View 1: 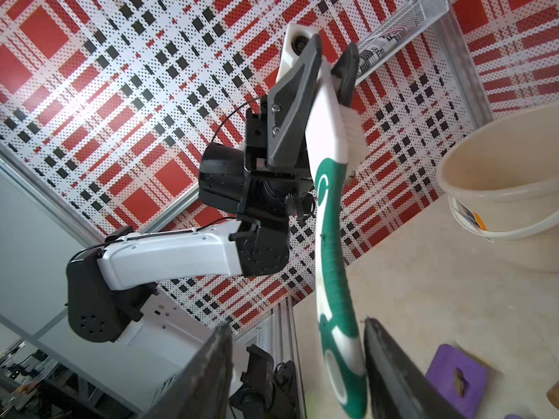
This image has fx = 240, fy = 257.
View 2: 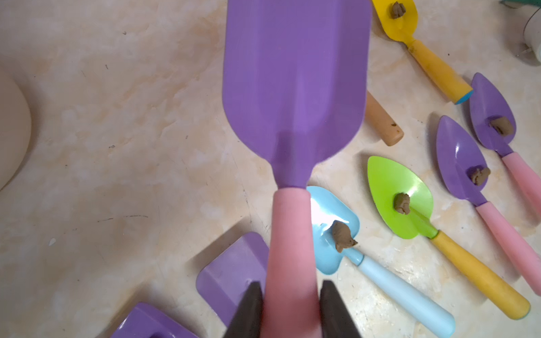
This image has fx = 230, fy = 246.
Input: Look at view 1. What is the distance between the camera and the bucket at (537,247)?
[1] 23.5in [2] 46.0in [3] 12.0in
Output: 3
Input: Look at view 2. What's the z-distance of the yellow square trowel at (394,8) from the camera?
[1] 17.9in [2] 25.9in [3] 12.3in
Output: 3
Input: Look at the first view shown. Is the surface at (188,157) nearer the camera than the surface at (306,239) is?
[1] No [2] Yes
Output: 2
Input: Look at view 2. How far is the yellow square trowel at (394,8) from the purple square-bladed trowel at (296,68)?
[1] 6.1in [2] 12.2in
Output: 2
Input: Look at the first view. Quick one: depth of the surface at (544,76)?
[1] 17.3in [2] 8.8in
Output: 1
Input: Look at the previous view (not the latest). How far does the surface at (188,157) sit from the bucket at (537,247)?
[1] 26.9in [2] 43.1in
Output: 1
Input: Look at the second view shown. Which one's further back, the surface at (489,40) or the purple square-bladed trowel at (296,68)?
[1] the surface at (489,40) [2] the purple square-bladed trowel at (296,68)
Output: 1
